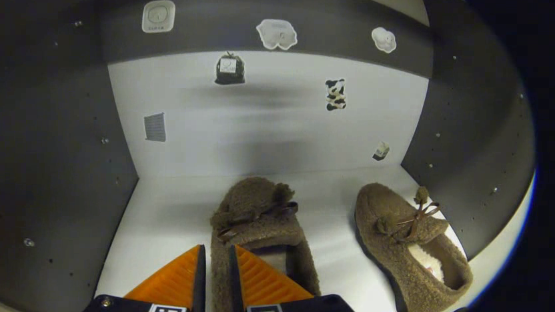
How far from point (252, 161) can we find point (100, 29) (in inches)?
11.65

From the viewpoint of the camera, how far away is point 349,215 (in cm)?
29.9

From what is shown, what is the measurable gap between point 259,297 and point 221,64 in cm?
25.3

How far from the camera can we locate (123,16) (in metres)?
0.15

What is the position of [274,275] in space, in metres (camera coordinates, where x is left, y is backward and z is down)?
(-0.003, -0.101, 0.073)

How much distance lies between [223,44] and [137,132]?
17.9 centimetres

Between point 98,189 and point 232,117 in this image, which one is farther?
point 232,117

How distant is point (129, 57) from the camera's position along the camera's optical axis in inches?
7.34

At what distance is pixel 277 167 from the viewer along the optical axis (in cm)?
33.3

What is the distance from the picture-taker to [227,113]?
26.5 centimetres

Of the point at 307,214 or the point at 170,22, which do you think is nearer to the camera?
the point at 170,22

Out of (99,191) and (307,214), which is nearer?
(99,191)

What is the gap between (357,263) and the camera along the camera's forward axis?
229 millimetres

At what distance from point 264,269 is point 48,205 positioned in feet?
0.55

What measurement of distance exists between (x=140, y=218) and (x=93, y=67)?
225mm

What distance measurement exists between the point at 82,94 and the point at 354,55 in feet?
1.08

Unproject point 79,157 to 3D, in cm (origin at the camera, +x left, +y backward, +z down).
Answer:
(17.9, -13.4, 0.0)

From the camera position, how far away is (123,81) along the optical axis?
0.20 meters

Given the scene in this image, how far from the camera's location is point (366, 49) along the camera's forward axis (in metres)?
0.25

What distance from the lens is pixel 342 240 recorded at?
25.7 cm

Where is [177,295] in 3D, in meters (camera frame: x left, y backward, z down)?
(0.040, -0.071, 0.074)
